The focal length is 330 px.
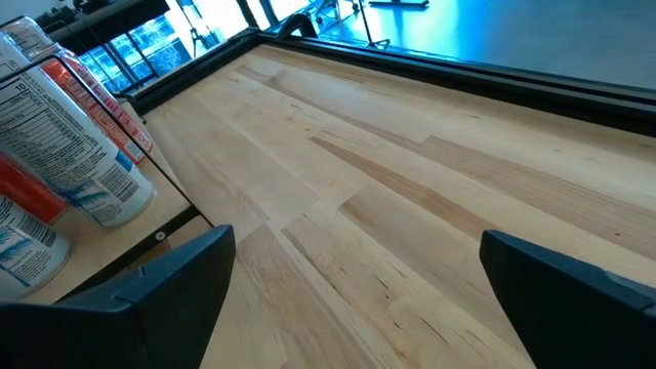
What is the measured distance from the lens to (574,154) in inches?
9.62

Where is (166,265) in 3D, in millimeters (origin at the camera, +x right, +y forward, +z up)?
(-37, 75, -18)

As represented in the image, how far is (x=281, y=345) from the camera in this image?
21.5 centimetres

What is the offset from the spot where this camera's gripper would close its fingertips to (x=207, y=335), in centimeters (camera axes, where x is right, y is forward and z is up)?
(-4.4, -2.1, -2.1)

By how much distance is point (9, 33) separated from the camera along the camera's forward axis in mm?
393

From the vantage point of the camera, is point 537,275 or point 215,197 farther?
point 215,197

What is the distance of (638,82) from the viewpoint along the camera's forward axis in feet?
4.721

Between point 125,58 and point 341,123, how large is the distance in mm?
3884

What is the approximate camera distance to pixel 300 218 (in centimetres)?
29.2

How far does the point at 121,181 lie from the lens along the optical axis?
278mm

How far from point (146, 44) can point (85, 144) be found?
12.069 ft

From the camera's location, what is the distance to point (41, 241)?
0.263m

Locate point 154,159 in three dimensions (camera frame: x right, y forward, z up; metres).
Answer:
(-0.198, 0.369, 0.030)

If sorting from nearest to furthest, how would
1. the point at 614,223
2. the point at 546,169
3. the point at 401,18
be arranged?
the point at 614,223 < the point at 546,169 < the point at 401,18

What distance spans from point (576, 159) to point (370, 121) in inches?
7.49

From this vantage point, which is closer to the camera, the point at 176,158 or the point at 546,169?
the point at 546,169

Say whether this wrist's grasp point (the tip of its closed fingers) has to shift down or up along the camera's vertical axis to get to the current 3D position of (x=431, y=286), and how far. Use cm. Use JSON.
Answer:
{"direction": "down", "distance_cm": 4.5}

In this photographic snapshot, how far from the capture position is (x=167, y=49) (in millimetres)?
3279

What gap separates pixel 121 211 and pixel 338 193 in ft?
0.616

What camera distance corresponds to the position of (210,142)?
455 mm

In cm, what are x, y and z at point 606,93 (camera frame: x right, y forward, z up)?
(21.2, 25.7, 7.2)

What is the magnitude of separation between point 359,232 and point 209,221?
150mm

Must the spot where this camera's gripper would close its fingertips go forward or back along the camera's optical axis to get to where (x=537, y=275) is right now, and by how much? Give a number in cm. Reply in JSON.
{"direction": "back", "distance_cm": 2.6}

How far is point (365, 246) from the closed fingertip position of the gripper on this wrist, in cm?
14.3

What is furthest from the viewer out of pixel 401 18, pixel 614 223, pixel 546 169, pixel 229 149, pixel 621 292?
pixel 401 18

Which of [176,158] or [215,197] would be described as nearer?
[215,197]

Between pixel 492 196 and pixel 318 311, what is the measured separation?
0.487ft
